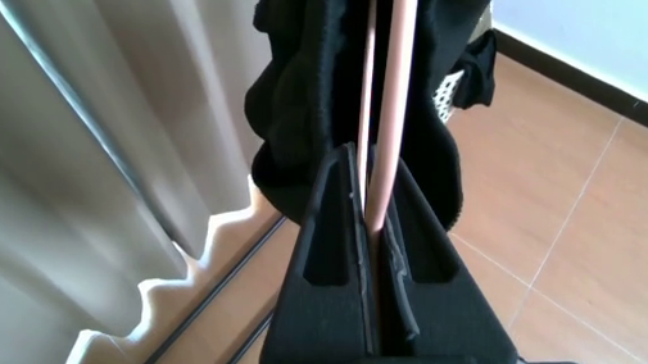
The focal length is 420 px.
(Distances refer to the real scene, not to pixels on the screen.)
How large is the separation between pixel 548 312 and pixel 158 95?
108.1 cm

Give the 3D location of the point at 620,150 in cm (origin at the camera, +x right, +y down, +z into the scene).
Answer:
(99.8, -10.6, 137.4)

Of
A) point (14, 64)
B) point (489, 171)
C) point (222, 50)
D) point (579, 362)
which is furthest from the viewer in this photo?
point (489, 171)

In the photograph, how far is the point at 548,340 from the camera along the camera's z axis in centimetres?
105.5

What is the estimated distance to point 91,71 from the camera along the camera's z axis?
23.97 inches

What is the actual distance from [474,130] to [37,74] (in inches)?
49.95

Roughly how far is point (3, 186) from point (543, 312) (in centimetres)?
120.5

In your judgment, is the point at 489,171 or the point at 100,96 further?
the point at 489,171

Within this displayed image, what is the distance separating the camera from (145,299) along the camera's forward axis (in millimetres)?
1124

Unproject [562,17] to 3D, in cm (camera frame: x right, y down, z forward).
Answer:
(82.6, -57.2, 141.2)

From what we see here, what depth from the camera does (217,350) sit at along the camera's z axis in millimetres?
1052

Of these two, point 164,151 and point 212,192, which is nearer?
point 164,151

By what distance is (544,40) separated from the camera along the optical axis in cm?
151.4

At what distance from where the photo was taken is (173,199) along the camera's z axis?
3.078 ft

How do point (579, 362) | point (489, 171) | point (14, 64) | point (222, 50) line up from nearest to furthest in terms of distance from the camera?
point (14, 64), point (222, 50), point (579, 362), point (489, 171)

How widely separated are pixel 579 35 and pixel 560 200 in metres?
0.603

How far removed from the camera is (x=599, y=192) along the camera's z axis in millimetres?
1285

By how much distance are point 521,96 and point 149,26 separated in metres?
1.331

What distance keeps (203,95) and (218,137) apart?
0.144 metres

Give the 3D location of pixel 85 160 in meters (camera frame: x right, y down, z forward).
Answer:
(-0.396, -0.035, 0.694)

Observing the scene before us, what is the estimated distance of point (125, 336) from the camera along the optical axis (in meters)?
1.056

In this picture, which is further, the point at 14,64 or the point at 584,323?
the point at 584,323

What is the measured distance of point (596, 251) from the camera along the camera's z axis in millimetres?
1179
